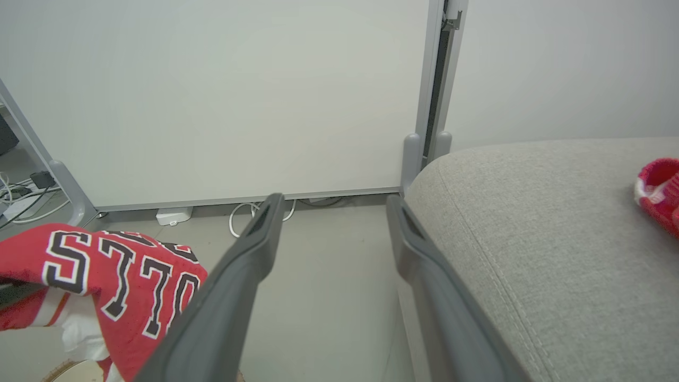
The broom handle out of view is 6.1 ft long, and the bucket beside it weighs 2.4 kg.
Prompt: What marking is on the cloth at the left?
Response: It has large white letters with dark outlines.

Prompt: What is the depth value of point column 478, row 97?
Response: 60 cm

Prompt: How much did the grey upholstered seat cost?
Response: Can't tell from the photo.

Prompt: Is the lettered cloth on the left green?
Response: No, the lettered cloth on the left is red.

Prompt: How far would I have to move to get from point column 51, row 187 to the pale wall panel seen at column 212, row 79 in a straight line?
Response: 100 cm

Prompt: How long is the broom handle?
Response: The broom handle is 6.1 ft long.

